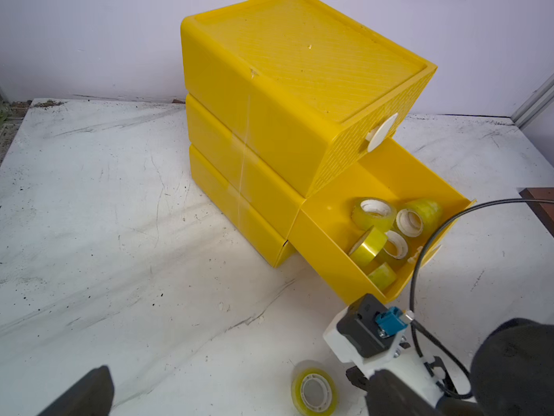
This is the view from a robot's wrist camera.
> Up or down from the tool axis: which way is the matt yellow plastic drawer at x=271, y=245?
In the tool frame, the vertical direction toward the matt yellow plastic drawer at x=271, y=245 is down.
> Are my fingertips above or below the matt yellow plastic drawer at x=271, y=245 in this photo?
In the photo, the fingertips are below the matt yellow plastic drawer at x=271, y=245.
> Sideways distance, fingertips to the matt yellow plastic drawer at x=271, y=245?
3.8 cm to the right to line up with the matt yellow plastic drawer at x=271, y=245.
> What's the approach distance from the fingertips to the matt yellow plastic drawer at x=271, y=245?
24.4 cm ahead.
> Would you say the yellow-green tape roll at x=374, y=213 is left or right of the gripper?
Going by the photo, right.
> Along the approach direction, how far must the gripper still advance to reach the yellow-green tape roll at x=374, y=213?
Estimated 25.7 cm.
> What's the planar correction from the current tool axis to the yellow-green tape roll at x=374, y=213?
The alignment correction needed for the yellow-green tape roll at x=374, y=213 in the gripper's own frame is 17.0 cm to the right and 4.6 cm down.
